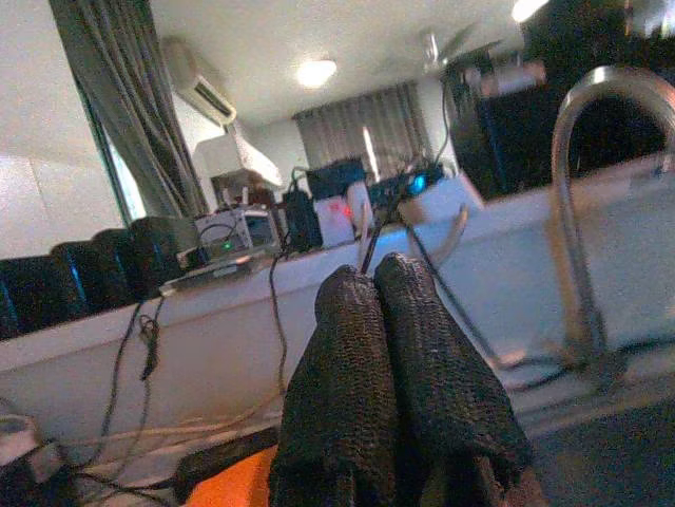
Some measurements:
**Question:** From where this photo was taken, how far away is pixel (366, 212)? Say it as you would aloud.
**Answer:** fifty-two centimetres

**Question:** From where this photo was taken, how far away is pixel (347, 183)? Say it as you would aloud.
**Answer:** fifty-five centimetres

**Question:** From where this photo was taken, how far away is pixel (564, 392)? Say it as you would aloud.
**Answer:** fifty centimetres

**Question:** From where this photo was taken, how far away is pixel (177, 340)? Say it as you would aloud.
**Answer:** fifty-four centimetres

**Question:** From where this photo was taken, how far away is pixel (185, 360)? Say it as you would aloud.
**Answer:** fifty-four centimetres

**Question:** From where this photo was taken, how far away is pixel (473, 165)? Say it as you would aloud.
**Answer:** sixty-five centimetres

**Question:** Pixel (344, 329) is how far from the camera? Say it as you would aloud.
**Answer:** seven centimetres

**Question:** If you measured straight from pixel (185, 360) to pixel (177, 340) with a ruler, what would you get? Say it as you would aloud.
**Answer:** three centimetres

